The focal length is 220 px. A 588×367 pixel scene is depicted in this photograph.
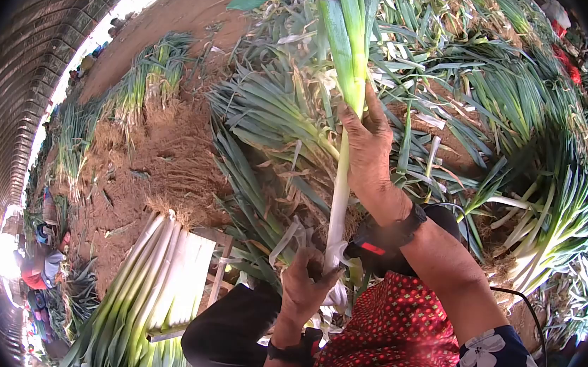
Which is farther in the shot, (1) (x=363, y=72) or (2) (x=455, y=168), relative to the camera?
(2) (x=455, y=168)

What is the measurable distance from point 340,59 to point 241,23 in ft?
6.300

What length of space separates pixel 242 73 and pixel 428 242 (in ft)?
3.470

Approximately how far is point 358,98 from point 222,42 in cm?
179.1

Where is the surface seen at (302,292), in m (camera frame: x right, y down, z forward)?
(0.014, 0.166, 0.301)

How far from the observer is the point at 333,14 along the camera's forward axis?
0.801ft

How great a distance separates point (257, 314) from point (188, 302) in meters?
0.253

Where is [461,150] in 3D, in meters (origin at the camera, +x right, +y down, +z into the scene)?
(0.742, -0.149, 0.745)

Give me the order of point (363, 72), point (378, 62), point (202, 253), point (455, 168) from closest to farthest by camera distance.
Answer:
point (363, 72)
point (202, 253)
point (455, 168)
point (378, 62)

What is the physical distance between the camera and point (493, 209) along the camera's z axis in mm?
601

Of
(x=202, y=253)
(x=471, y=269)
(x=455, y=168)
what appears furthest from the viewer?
(x=455, y=168)

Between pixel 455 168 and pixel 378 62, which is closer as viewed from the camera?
pixel 455 168

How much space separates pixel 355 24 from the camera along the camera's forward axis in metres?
0.247

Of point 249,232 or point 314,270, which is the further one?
point 249,232

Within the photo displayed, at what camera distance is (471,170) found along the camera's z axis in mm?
701

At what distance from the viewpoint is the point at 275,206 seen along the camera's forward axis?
33.49 inches

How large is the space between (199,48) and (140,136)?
3.198 ft

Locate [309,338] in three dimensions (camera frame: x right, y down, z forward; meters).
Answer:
(0.028, 0.284, 0.323)

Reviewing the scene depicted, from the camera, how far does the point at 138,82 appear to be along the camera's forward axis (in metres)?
1.283

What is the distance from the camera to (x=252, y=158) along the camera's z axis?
0.967 metres

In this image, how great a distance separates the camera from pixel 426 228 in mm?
241

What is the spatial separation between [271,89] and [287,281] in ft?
2.525

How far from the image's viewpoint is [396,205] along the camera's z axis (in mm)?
247
